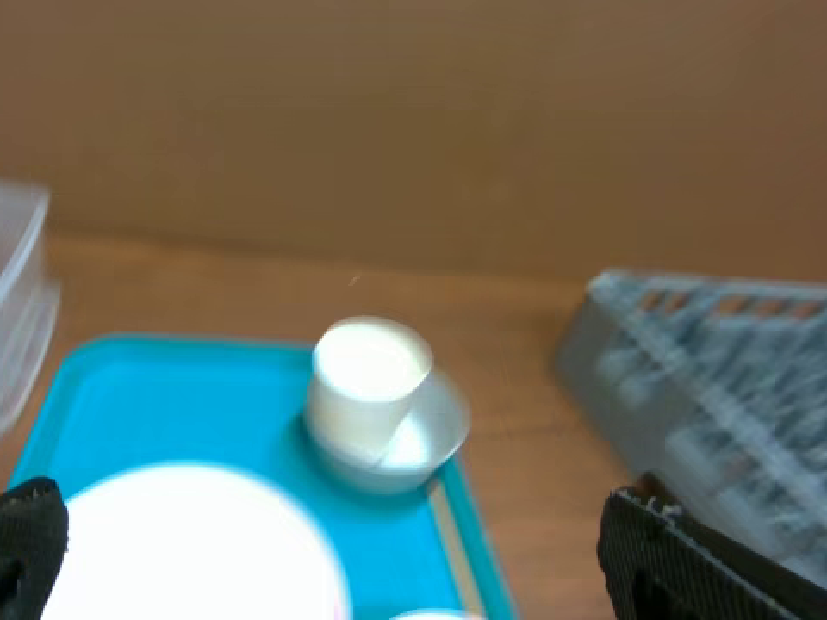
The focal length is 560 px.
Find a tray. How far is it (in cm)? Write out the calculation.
Location: (155, 398)
Endpoints: (57, 376), (487, 543)
Size in the image = sqrt((487 - 57)^2 + (543 - 376)^2) = 461 px
Actual size ≈ 33.4 cm
Distance = focal length * actual size / size in the image = 560 * 33.4 / 461 = 40.6 cm
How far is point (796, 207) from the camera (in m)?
0.743
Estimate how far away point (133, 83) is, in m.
0.545
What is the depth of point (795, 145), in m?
0.687
